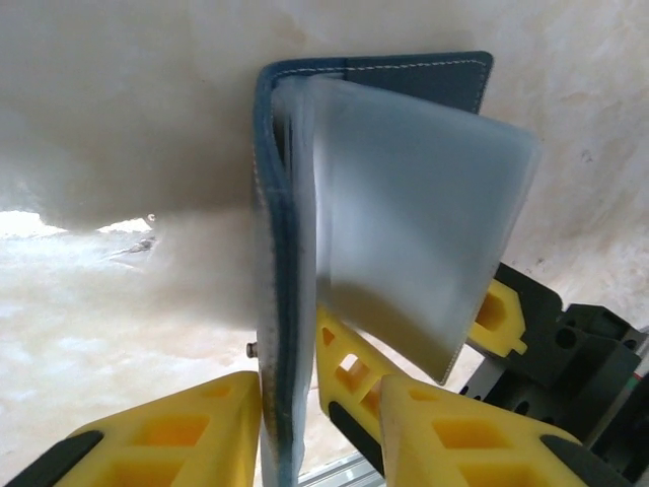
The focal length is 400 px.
- sensor-to-spot at pixel x=24, y=27 distance: 81mm.
- lens-to-spot at pixel x=611, y=73 distance: 190mm.
- range to the spot at pixel x=38, y=37: 82mm.
- the spot at pixel x=73, y=85 ↔ the spot at pixel x=101, y=140 distance: 13mm.
- the spot at pixel x=101, y=140 distance to camera: 98mm.
- measured depth of the spot at pixel x=73, y=85: 90mm.
- the spot at pixel x=306, y=154 distance from lens: 106mm.
- the spot at pixel x=370, y=137 observed depth: 106mm.
